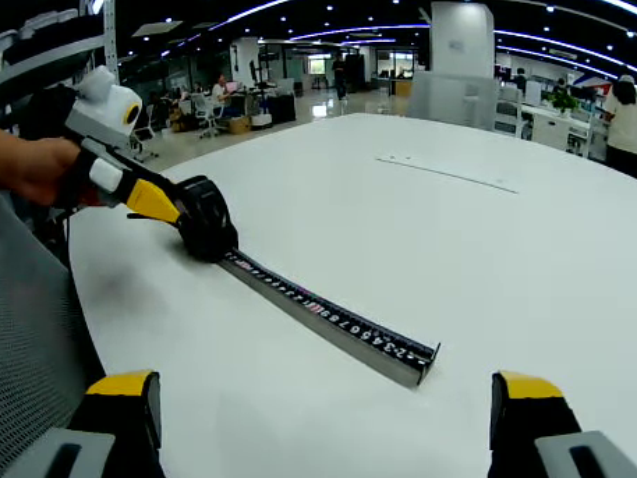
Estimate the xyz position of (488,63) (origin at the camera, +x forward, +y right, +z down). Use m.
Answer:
(3.858, 2.967, -3.051)

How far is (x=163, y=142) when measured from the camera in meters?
4.359

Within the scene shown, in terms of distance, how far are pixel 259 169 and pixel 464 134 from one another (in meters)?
0.696

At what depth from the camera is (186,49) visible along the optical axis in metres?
5.165

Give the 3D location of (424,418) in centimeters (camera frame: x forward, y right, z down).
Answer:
(15.7, 6.8, 11.6)

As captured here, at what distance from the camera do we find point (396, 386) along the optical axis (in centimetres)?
18.1

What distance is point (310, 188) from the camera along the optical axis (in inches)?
19.07

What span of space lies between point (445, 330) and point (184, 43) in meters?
7.311

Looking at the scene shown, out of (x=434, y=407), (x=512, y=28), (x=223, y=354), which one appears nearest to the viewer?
(x=434, y=407)

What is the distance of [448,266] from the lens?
0.949 ft

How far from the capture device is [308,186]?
0.494m

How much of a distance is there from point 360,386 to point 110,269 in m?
0.329

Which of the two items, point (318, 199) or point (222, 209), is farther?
point (318, 199)

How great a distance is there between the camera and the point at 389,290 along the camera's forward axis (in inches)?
10.46

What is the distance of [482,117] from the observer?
45.01 inches

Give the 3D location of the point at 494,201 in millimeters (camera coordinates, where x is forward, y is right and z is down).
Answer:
(420, 286, -61)

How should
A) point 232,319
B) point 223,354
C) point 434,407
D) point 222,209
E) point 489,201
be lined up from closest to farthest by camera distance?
point 434,407 < point 223,354 < point 232,319 < point 222,209 < point 489,201

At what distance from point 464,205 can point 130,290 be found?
0.464 metres

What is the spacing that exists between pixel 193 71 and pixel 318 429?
23.120 feet

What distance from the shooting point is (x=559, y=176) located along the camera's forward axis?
1.745 ft

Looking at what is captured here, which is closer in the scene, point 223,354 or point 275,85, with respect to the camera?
point 223,354

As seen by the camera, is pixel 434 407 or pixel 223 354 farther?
pixel 223 354

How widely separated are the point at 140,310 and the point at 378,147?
2.070 ft
